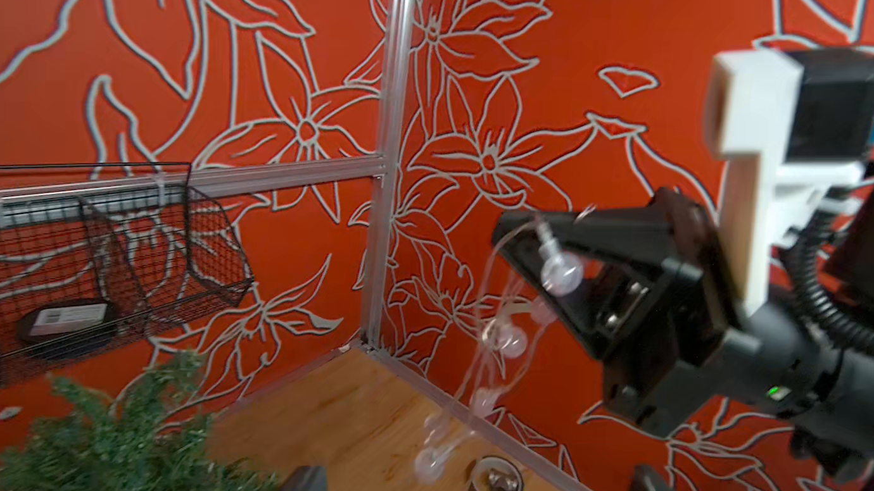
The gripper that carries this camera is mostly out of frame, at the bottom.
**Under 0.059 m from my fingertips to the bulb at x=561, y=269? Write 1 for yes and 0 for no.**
0

